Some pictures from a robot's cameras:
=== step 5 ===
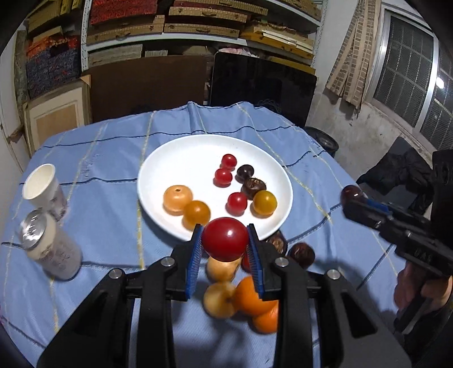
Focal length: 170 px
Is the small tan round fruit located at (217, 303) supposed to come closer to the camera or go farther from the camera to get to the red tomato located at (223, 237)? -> Closer
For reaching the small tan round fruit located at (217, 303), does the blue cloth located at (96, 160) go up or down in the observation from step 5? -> Down
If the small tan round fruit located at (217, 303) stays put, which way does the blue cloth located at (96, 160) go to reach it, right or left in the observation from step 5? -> Right
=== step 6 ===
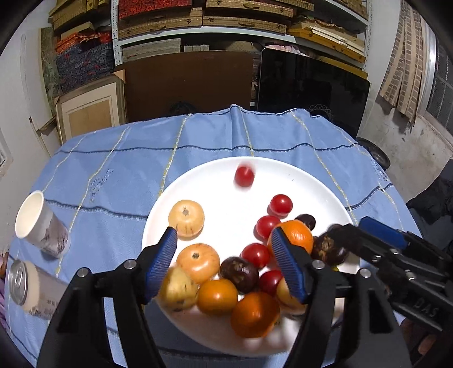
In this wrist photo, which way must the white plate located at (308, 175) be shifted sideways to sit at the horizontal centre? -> Left
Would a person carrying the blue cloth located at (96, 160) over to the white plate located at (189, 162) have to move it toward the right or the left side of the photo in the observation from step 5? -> Right
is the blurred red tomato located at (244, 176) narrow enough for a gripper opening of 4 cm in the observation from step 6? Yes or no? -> Yes
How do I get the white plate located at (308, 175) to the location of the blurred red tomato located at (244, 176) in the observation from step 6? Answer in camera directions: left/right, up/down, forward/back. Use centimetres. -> 10.1 cm to the left; 0.2 cm down; 0.0 cm forward
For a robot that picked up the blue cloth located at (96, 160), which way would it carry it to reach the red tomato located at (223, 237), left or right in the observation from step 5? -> Right
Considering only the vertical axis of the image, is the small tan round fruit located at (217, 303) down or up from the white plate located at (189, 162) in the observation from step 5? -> Down
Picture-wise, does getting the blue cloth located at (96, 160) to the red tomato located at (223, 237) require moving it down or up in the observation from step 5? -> Down
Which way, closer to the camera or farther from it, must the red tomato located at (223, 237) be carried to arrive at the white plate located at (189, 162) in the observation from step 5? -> Farther
